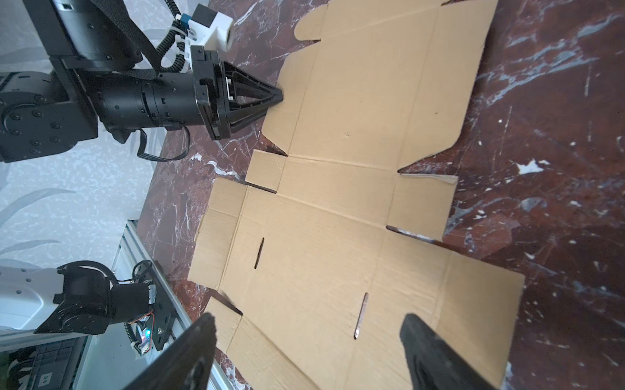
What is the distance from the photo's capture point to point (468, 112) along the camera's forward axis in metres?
0.18

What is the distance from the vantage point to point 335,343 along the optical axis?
0.21m

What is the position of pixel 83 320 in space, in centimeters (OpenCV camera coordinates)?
(-34.7, 17.9, 32.5)

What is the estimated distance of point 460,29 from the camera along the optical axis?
0.651ft

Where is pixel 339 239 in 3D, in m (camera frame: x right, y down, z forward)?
(0.026, 0.042, 0.226)

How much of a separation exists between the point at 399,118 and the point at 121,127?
0.995 feet

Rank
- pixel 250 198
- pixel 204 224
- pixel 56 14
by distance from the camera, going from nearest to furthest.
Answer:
pixel 56 14 → pixel 250 198 → pixel 204 224

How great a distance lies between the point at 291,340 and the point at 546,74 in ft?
0.98

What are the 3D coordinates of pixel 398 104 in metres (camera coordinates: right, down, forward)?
(0.082, -0.082, 0.218)

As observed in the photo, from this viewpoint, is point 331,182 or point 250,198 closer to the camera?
point 331,182

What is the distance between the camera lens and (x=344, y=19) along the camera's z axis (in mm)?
282

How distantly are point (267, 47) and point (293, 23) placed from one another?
2.23 inches

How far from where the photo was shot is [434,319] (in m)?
0.17

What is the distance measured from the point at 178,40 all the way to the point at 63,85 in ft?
0.43

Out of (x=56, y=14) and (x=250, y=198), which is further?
(x=250, y=198)

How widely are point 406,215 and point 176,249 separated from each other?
1.392 feet

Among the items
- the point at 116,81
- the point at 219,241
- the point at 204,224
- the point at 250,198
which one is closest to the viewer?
the point at 116,81

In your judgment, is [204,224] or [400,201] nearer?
[400,201]

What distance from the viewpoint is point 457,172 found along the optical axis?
179 millimetres

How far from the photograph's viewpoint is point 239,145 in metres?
0.37

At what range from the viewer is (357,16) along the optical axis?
270mm

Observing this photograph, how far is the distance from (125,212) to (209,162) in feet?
1.39

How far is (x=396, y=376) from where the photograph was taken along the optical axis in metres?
0.17
